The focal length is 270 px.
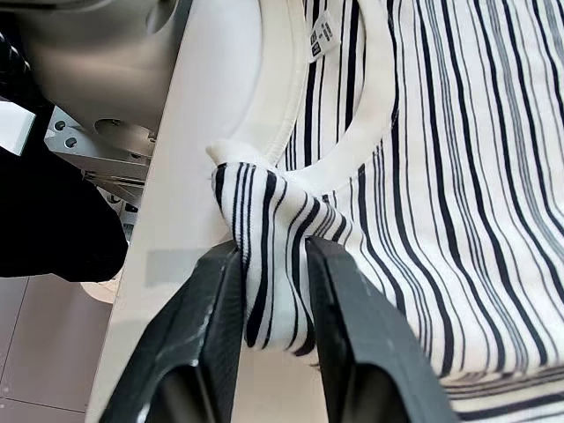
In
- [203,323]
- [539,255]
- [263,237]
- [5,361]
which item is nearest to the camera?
[203,323]

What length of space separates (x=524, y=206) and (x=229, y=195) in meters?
0.143

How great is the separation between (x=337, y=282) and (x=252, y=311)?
0.032 metres

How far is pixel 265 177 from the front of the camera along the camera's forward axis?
0.096 metres

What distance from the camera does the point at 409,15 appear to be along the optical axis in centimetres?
15.1

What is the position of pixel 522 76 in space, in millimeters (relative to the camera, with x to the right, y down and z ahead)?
(135, -84, 147)

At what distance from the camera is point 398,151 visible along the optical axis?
13.5cm

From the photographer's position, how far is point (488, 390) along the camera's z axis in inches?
3.96

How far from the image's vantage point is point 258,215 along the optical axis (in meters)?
0.091

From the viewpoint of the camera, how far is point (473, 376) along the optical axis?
9.8 cm

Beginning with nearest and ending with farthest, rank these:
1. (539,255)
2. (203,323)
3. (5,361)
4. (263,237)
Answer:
(203,323) < (263,237) < (539,255) < (5,361)

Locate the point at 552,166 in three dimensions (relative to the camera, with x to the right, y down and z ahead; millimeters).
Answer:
(140, -32, 136)

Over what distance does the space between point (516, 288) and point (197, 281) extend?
0.427ft

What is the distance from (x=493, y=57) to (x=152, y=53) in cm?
20.9

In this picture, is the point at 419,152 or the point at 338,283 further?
the point at 419,152

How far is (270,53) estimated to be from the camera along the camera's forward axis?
6.07 inches

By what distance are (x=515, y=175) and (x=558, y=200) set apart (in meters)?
0.024

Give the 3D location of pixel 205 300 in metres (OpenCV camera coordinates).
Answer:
(-0.018, 0.018, 0.064)

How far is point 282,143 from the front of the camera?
0.139m

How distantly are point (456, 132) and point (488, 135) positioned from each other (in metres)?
0.018

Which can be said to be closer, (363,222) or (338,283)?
(338,283)

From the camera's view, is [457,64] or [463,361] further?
[457,64]

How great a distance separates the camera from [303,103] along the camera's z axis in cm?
14.4
